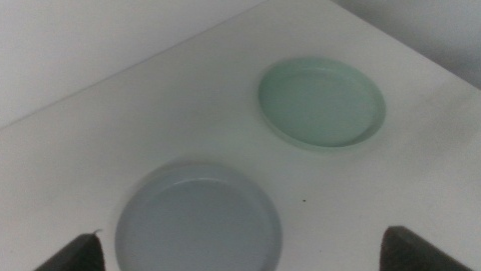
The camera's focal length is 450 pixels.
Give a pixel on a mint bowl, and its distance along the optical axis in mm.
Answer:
[322, 103], 695 millimeters
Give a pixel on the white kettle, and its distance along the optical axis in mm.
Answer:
Not visible.
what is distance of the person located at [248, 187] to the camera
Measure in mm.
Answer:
Not in this picture.
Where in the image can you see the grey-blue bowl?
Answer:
[199, 238]
